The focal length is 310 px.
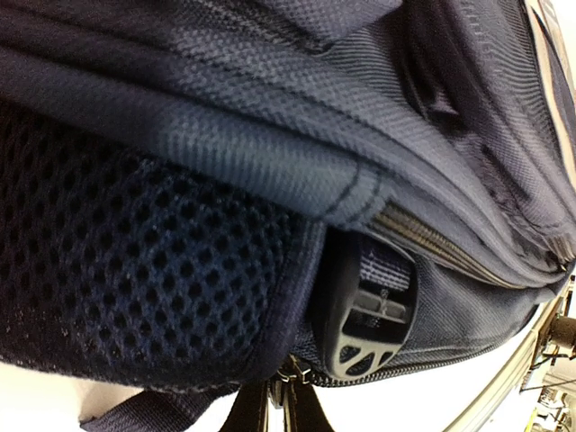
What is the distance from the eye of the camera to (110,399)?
105 millimetres

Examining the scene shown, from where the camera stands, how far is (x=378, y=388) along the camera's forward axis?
186 mm

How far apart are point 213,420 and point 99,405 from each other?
0.192 feet

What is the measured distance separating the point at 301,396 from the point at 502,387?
46.7 centimetres

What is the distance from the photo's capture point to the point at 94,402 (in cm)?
10.2

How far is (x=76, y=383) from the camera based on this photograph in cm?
9.8

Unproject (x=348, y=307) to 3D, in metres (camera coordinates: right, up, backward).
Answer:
(0.021, -0.029, -0.089)

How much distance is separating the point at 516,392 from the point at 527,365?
0.177 feet

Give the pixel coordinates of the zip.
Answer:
(423, 238)

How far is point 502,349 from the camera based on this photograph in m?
0.310

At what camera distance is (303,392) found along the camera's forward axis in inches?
2.72

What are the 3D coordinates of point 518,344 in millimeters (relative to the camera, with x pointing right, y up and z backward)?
(380, -213, -353)

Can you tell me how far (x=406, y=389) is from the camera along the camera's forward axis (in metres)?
0.203

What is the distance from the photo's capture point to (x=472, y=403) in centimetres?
28.4
